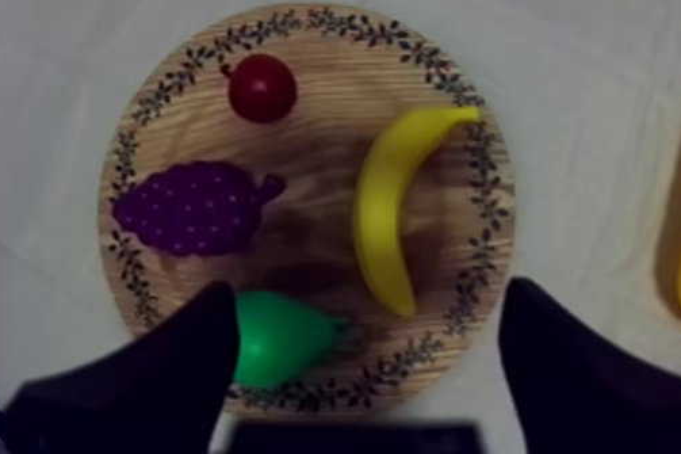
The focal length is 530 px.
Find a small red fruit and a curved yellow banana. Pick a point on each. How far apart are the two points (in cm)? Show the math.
Small red fruit: pixel (261, 87), depth ≈ 33.2 cm
Curved yellow banana: pixel (387, 209), depth ≈ 32.9 cm
Difference in the image plane ≈ 11.4 cm
Depth difference = 33.2 - 32.9 = 0.3 cm
Total distance = √(difference in the image plane² + depth difference²) = √(11.4² + 0.3²) = 11.4 cm
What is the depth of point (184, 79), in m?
0.364
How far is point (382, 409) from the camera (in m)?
0.341
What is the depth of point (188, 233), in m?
0.315
